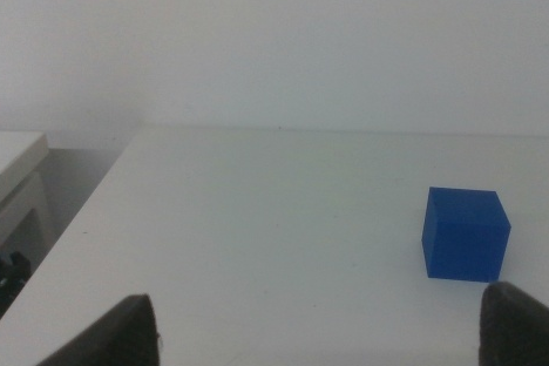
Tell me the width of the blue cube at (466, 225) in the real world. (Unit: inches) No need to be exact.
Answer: ~2 inches
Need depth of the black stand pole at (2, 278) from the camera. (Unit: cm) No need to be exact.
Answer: ~42 centimetres
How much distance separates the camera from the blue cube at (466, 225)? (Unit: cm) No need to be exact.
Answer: ~36 centimetres
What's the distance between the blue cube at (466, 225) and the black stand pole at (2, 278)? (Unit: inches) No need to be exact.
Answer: ~14 inches
